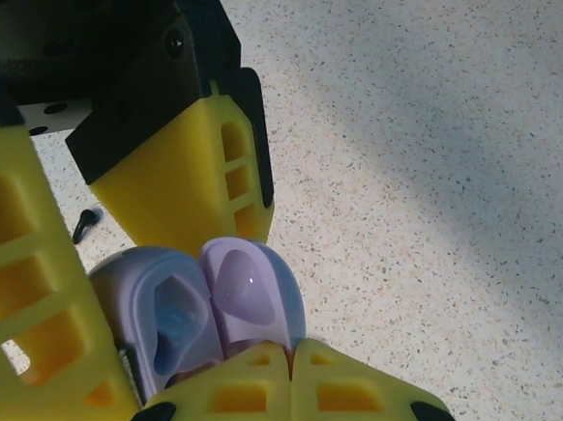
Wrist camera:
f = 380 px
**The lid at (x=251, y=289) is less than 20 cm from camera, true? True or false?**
true

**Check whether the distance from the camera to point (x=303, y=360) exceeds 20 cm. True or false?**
false

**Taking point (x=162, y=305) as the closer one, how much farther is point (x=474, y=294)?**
20.3 cm

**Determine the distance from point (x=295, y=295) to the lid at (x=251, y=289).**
1.0 cm

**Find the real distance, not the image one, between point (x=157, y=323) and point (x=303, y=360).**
3.2 cm

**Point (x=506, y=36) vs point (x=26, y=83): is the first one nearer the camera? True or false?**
false

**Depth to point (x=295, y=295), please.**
8.7 cm

